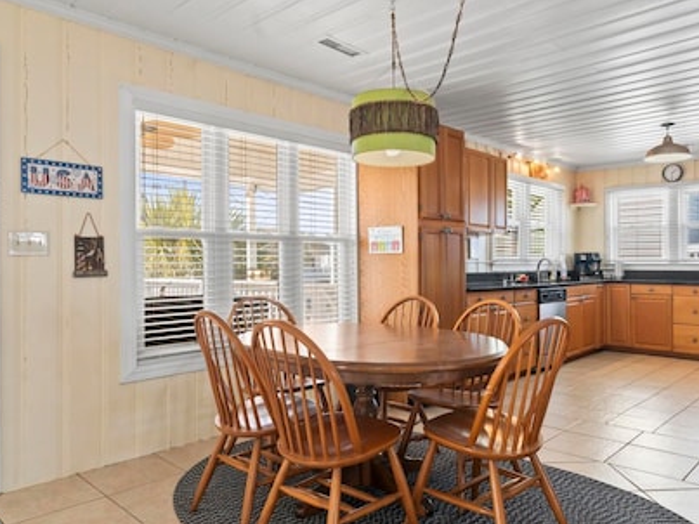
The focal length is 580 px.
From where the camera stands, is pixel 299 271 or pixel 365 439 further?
pixel 299 271

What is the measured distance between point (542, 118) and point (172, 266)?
351cm

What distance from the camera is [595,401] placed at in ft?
14.6

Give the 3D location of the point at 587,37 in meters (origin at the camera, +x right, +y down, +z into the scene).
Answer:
(1.40, -1.31, 3.35)

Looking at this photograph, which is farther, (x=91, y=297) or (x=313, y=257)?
(x=313, y=257)

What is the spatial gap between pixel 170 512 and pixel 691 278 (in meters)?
6.49

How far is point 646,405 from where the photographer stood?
4.30 metres

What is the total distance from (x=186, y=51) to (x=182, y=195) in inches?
33.7

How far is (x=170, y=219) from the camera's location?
11.9 ft

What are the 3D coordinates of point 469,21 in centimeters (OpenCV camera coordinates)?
(66, -131, 319)

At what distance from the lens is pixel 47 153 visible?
310 cm

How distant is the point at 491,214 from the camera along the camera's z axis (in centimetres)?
531

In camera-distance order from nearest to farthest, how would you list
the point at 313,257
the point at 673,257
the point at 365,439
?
the point at 365,439 < the point at 313,257 < the point at 673,257

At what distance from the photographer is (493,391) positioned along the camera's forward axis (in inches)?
76.7

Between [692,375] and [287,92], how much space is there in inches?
182

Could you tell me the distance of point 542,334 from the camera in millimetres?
2010

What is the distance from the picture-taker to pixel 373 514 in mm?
2527

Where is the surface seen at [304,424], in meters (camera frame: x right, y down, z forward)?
(-0.17, 0.62, 2.17)

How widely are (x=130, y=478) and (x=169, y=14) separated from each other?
246 cm

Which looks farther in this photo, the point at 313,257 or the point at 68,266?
the point at 313,257

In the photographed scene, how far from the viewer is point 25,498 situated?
2830 millimetres

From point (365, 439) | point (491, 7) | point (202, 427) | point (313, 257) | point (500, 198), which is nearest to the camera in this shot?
point (365, 439)

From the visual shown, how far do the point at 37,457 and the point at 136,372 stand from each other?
0.64 meters
